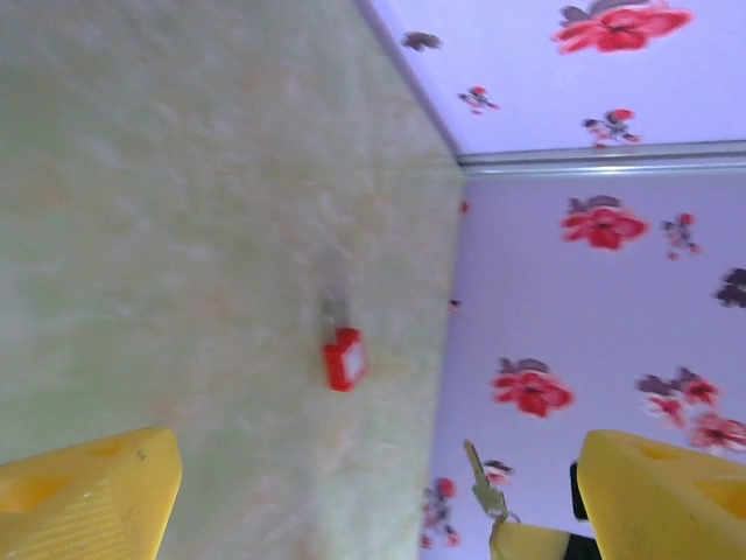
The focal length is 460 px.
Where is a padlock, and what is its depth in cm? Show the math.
Location: (344, 358)
Edge pixels: (323, 344), (363, 344)
Apparent span = 363 - 323 = 40 px
Real span ≈ 3.8 cm
Depth = focal length * real span / apparent span = 460 * 3.8 / 40 = 43.7 cm
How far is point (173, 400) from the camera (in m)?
0.264
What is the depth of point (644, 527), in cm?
7.3
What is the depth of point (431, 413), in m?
0.699
